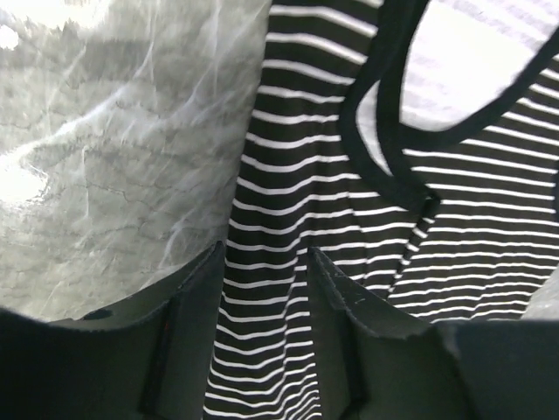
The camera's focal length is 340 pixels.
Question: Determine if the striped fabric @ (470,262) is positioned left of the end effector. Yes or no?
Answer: No

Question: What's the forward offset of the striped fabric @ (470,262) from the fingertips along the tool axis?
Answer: 5.1 centimeters

